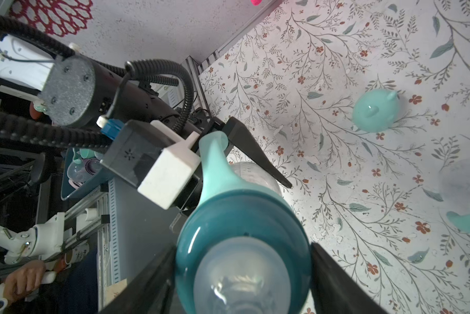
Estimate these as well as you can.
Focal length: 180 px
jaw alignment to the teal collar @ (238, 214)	Left by 0 centimeters / up by 3 centimeters
